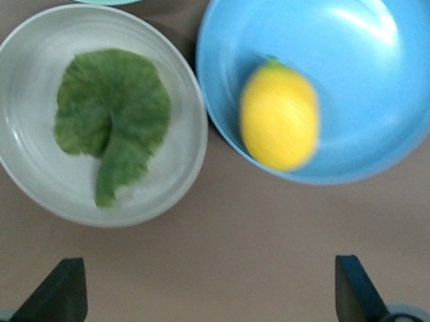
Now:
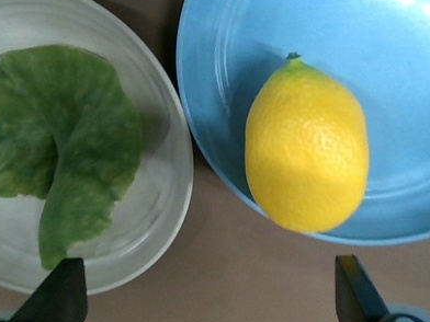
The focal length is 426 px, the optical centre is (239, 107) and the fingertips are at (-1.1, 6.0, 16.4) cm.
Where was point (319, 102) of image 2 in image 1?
[289, 86]
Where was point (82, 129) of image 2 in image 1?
[130, 107]
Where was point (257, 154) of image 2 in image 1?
[248, 121]
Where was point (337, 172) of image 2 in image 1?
[299, 131]
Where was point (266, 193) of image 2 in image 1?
[254, 147]
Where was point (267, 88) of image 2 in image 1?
[254, 77]
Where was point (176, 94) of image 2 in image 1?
[196, 82]
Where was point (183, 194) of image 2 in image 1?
[199, 150]
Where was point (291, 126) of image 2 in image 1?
[270, 102]
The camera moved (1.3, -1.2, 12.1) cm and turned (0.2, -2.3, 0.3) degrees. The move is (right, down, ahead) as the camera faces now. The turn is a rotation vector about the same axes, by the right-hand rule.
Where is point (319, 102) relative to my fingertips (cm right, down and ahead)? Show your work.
Same point in image 1: (289, 86)
Lens distortion: small
With the camera's turn undone = (289, 86) rotated by (-0.2, 2.3, -0.3) degrees = (306, 87)
Parallax in y = 87 − 102 = -15 px
Pixels from centre = 87 − 107 = -20 px
Depth = (focal length × move down − pixels from centre × move ahead) ÷ parallax = (426 × (-1.2) − (-20) × 12.1) ÷ (-15) = (-511.2 − (-242)) ÷ (-15) = -269.2 ÷ (-15) = 17.9 cm
Right of the camera = (x − centre x) × depth ÷ focal length = (319 − 239) × 17.9 ÷ 426 = 3.4 cm
Down from the camera = (y − centre y) × depth ÷ focal length = (102 − 107) × 17.9 ÷ 426 = -0.2 cm
From the fingertips = (right, down, depth) − fingertips = (3.4, -0.2, 17.9) − (-1.1, 6.0, 16.4) = (4.5, -6.2, 1.5) cm
Between the fingers? no
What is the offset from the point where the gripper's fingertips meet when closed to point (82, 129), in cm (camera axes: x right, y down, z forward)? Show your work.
Same point in image 1: (130, 107)
Lens distortion: small
With the camera's turn undone = (130, 107) rotated by (-0.2, 2.3, -0.3) degrees = (148, 109)
Parallax in x = 148 − 82 = 66 px
Pixels from centre = 148 − 239 = -91 px
Depth = (focal length × move right − pixels from centre × move ahead) ÷ parallax = (426 × 1.3 − (-91) × 12.1) ÷ 66 = (553.8 − (-1101.1)) ÷ 66 = 1654.9 ÷ 66 = 25.1 cm
Right of the camera = (x − centre x) × depth ÷ focal length = (82 − 239) × 25.1 ÷ 426 = -9.3 cm
Down from the camera = (y − centre y) × depth ÷ focal length = (129 − 107) × 25.1 ÷ 426 = 1.3 cm
From the fingertips = (right, down, depth) − fingertips = (-9.3, 1.3, 25.1) − (-1.1, 6.0, 16.4) = (-8.2, -4.7, 8.7) cm
Between the fingers? no
